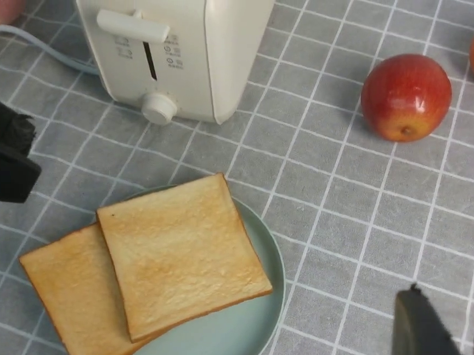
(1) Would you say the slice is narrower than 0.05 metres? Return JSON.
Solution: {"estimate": false}
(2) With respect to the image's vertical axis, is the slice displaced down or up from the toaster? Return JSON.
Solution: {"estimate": "down"}
